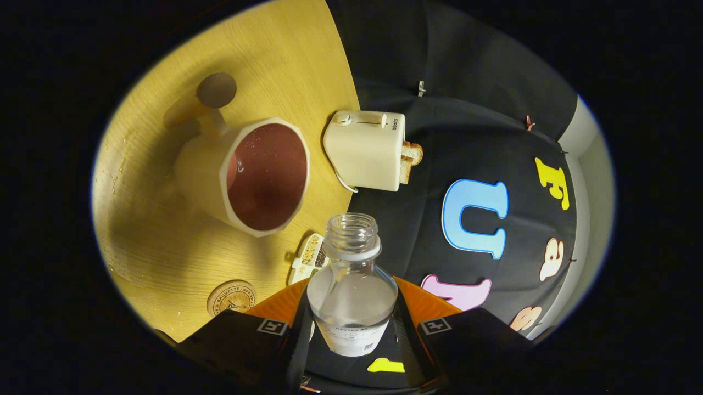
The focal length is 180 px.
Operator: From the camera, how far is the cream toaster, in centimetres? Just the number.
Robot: 30.8
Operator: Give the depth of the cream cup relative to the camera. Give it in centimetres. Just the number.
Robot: 13.7
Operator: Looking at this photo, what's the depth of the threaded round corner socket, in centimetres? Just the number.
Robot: no threaded round corner socket in view
